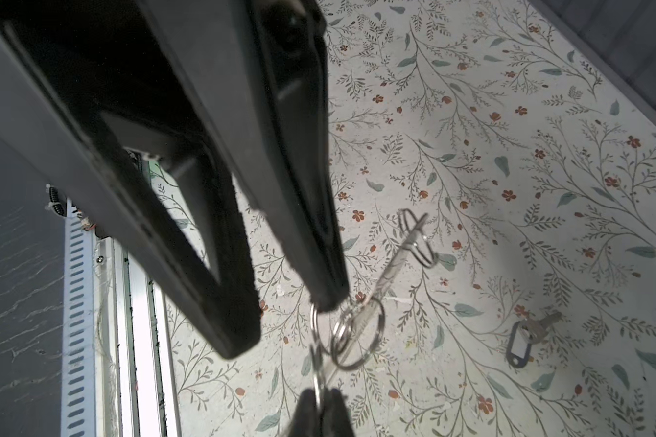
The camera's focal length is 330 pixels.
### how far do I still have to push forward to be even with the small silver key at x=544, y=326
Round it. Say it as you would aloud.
twenty-one centimetres

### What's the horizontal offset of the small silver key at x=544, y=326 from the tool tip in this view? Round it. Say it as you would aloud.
twenty-five centimetres right

